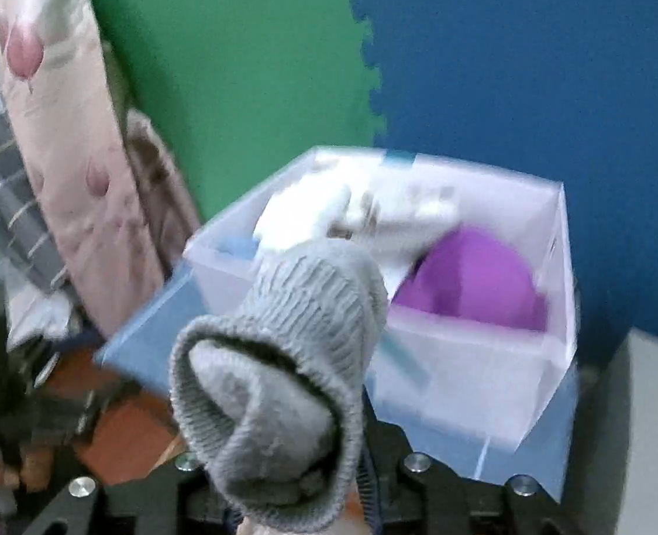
Q1. How far away from the viewer does pixel (427,489) sit?
A1. roughly 2.5 in

Q2. Now determine: pixel (170,433) or pixel (124,513), which is farther from the camera?
A2. pixel (170,433)

Q3. how far away is pixel (67,322) from the camera in this shot
A3. roughly 38.8 in

Q4. Is the distance from the camera to pixel (412,95) greater than the distance to pixel (217,262)? Yes or no?
A4. yes

Q5. For this image, determine the depth of pixel (192,37).
A5. roughly 22.7 in

Q6. Measure pixel (170,433) to pixel (192,37), straight line.
A6. roughly 36.5 in

